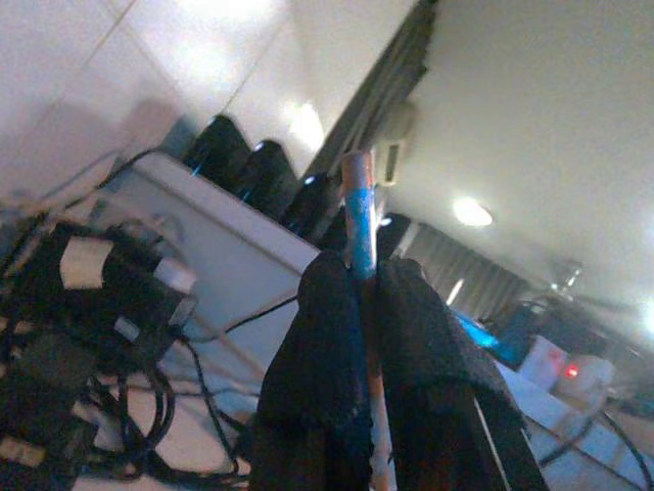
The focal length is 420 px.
Query: What depth does the camera see pixel (185, 178) at?
A. 22.4 inches
B. 39.7 inches
C. 12.7 inches
Result: A.
Query: Is pixel (90, 15) farther from the camera than pixel (117, 91), or is it the other way around?
A. pixel (117, 91)
B. pixel (90, 15)
Result: A.
Query: Is it pixel (90, 238) or pixel (385, 293) that's farther from the camera?
A. pixel (385, 293)
B. pixel (90, 238)
Result: B.
Query: Pixel (238, 385) and pixel (507, 320): which one is nearer to the camera?
A. pixel (507, 320)
B. pixel (238, 385)
Result: B.
